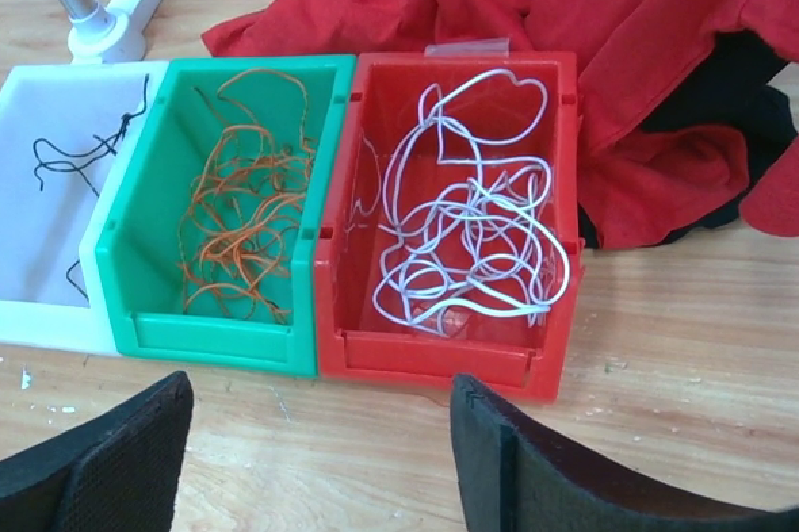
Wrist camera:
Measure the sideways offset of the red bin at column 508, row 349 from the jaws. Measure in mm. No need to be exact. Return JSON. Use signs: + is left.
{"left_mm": -83}

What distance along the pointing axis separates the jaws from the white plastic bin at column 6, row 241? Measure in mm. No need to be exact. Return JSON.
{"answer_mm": 204}

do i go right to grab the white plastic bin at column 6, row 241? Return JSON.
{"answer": false}

